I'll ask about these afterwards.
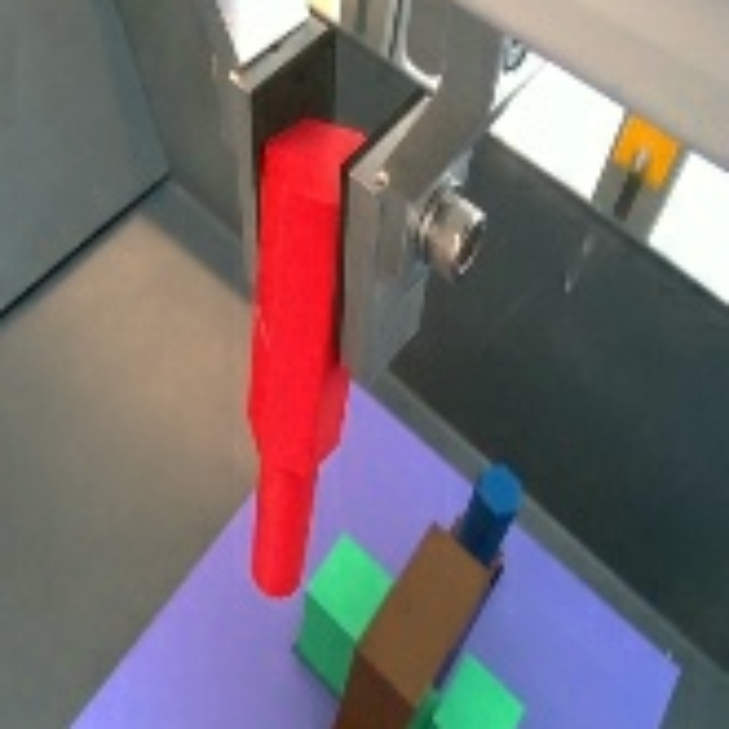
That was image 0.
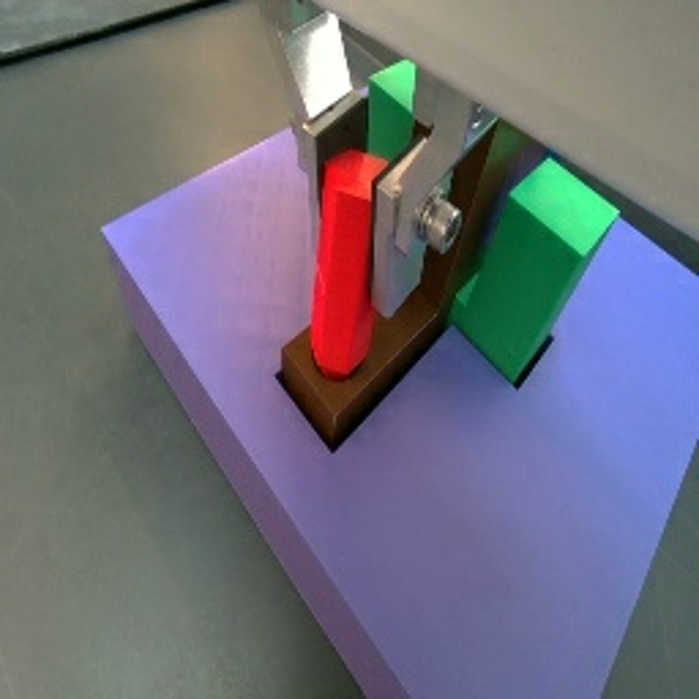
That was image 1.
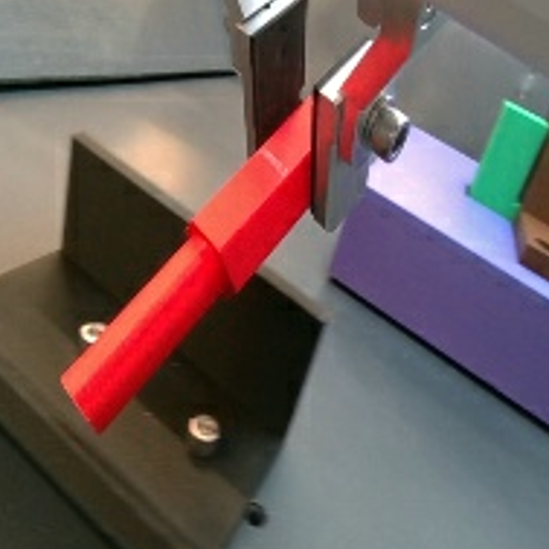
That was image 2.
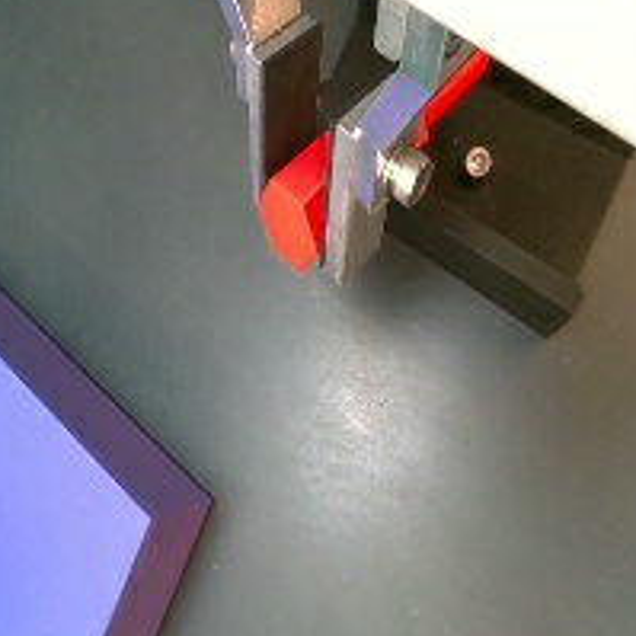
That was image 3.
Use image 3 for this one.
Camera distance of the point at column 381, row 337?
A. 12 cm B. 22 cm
B
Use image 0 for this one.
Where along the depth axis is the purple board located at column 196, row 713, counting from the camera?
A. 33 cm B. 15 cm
A
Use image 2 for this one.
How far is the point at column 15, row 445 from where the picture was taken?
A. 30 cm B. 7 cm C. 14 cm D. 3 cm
C
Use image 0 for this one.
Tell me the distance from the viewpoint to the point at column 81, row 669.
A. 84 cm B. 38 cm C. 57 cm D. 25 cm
B
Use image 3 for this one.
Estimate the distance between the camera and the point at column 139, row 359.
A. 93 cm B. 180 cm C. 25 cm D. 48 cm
C
